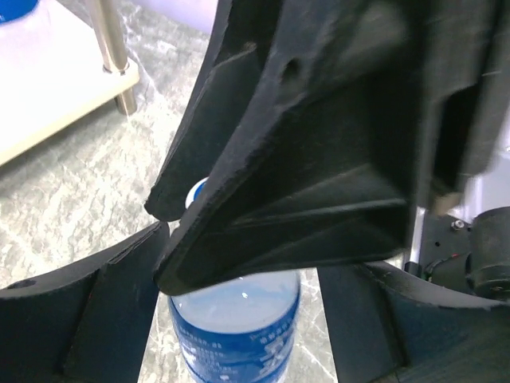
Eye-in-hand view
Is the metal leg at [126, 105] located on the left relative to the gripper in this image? Yep
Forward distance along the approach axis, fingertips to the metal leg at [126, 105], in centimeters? 24.3 centimeters
